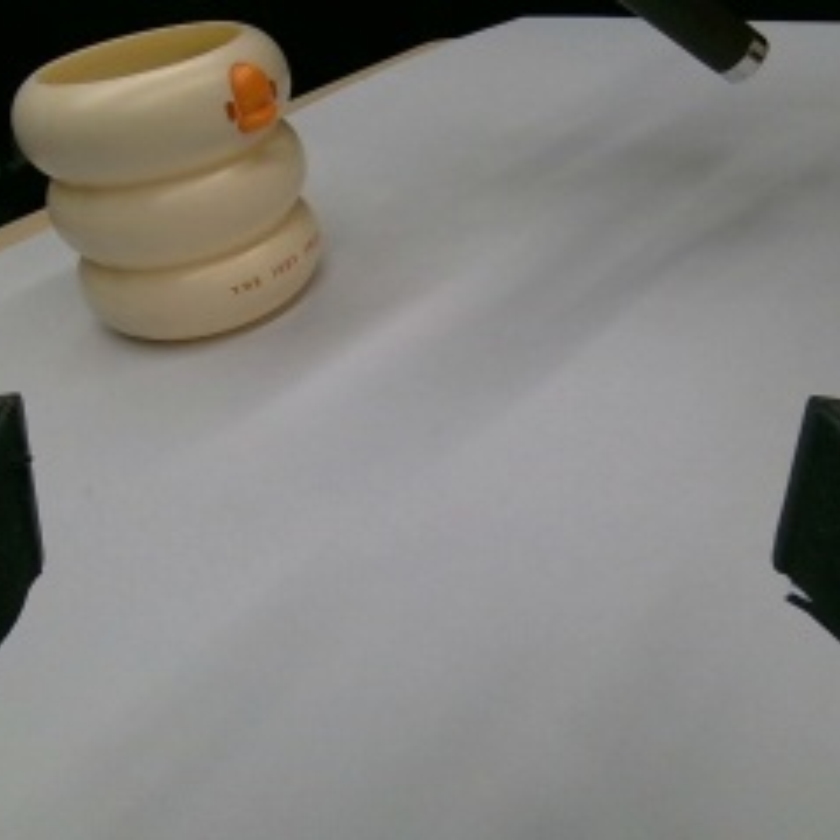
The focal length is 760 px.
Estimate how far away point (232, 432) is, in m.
0.256
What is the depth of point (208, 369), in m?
0.290
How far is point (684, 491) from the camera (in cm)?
20.6
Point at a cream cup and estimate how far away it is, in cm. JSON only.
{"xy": [159, 99], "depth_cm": 24.7}
